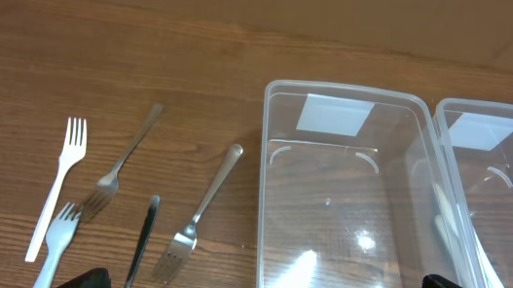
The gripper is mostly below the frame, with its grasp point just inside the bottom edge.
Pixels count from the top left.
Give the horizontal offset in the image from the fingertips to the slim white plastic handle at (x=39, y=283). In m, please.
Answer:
0.222 left
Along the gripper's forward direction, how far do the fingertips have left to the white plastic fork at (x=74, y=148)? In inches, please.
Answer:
11.2
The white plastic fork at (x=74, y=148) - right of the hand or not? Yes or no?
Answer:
No.
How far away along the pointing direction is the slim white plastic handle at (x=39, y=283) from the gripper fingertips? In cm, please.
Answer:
15.5
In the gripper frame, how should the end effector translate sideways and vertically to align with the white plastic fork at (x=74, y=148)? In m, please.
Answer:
0.234 left, 0.069 down
